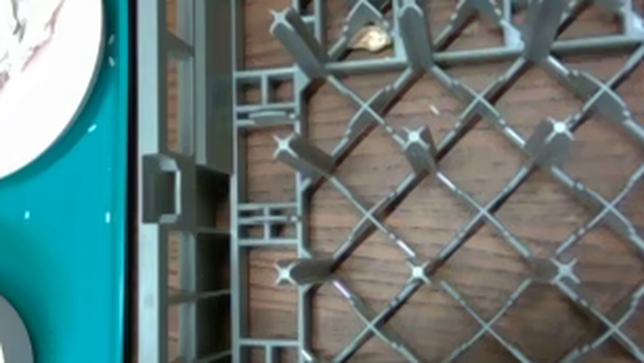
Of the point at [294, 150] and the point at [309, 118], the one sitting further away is the point at [309, 118].
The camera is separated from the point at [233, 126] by 36 centimeters.
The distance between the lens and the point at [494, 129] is 35 centimeters.
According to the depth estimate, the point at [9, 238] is 40 centimeters from the camera.
